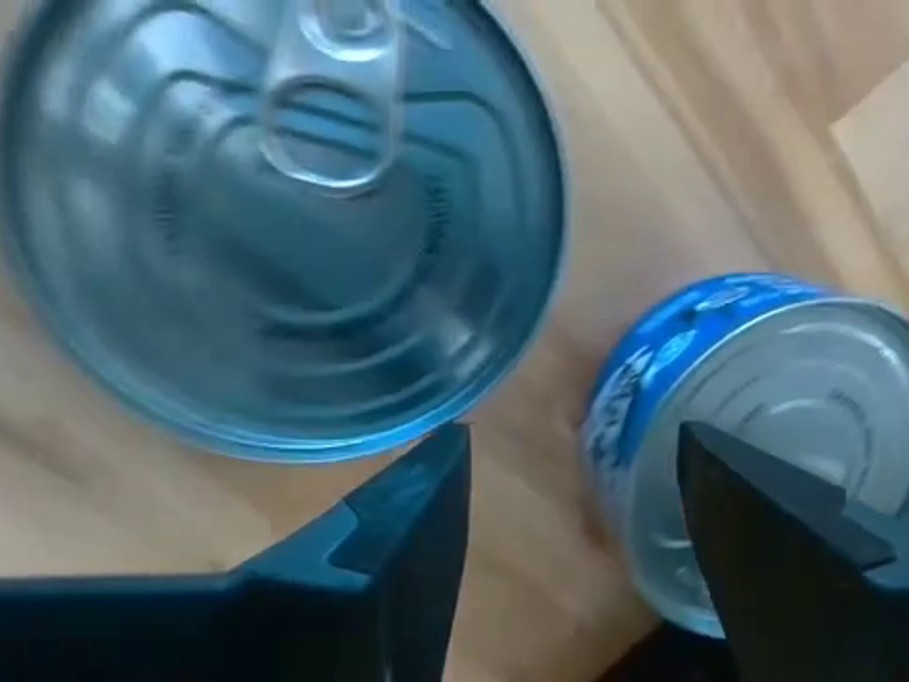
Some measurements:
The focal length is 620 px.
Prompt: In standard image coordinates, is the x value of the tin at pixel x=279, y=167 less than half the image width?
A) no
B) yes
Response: B)

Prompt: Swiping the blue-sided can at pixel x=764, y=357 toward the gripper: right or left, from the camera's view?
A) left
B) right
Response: A)

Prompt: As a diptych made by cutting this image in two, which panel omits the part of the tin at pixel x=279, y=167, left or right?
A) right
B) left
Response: A)

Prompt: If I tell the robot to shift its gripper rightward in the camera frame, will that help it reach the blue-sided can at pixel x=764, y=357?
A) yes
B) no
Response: A)

